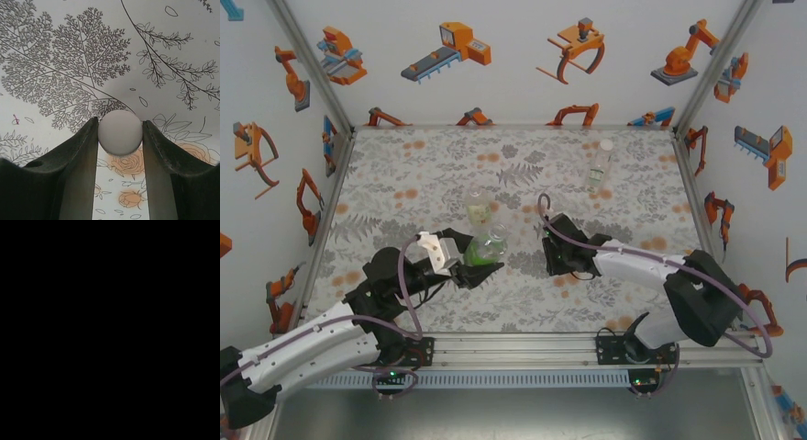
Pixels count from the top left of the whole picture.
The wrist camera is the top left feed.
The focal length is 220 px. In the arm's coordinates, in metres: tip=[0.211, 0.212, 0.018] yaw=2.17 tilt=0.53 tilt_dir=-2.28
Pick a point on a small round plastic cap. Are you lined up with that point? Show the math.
Small round plastic cap: at (120, 132)
Spot straight below the gripper: (120, 124)
Offset right in the picture ≈ 0.003 m
Offset up in the picture ≈ 0.002 m
Picture right, in the arm's axes = (cos(yaw), sin(yaw)) = (cos(2.17), sin(2.17)) = (-0.564, 0.826)
Picture up, in the arm's axes = (-sin(yaw), cos(yaw)) = (-0.826, -0.564)
Move = offset right × picture right + offset up × picture up = 0.003 × (-0.564, 0.826) + 0.002 × (-0.826, -0.564) = (-0.003, 0.001) m
Target = tip + move = (0.211, 0.212) + (-0.003, 0.001) = (0.208, 0.213) m
Length of the move = √((-0.003)² + 0.001²) = 0.003 m
Lined up (within 0.02 m)? 0.003 < 0.02, so yes
